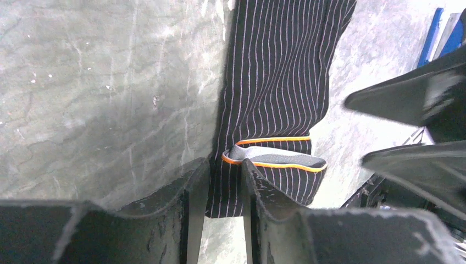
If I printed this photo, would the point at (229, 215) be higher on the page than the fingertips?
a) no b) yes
a) no
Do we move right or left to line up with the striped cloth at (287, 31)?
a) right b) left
a) right
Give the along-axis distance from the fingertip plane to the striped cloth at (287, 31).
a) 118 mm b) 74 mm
b) 74 mm
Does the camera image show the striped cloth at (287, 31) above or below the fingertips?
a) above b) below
a) above
